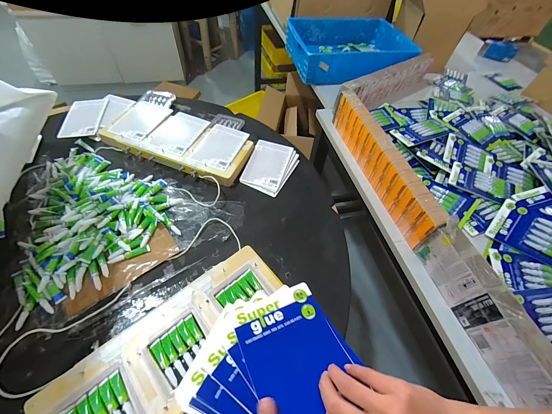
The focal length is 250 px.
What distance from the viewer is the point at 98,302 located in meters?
0.500

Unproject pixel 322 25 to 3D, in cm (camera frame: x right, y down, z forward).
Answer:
(21.7, -85.1, 118.2)

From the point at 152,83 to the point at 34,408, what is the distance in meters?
2.455

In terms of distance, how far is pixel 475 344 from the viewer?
0.498 m

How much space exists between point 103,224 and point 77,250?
0.230 ft

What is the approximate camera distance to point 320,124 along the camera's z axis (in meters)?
0.934

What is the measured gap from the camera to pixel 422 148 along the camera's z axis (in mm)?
784

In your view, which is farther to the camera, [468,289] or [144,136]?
[144,136]

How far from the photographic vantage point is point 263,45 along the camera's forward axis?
7.642 feet

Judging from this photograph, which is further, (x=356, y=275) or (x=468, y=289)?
(x=356, y=275)

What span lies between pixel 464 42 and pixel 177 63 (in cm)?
207.3

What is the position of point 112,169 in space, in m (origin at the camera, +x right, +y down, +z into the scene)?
(-0.446, -0.102, 0.686)

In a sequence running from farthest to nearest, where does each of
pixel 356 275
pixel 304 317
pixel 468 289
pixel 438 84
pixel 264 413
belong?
pixel 356 275, pixel 438 84, pixel 468 289, pixel 304 317, pixel 264 413

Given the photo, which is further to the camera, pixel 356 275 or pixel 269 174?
pixel 356 275

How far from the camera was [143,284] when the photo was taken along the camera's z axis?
52.8 centimetres

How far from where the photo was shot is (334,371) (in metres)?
0.270

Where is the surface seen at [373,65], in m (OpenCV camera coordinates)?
(0.428, -0.617, 1.100)

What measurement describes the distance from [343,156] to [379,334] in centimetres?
87.5

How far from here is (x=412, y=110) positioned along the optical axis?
37.10 inches

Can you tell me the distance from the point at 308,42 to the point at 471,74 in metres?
0.807

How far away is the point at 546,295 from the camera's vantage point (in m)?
0.512

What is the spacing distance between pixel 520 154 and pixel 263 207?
2.724 ft

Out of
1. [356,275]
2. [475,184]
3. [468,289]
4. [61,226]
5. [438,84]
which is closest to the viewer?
[468,289]
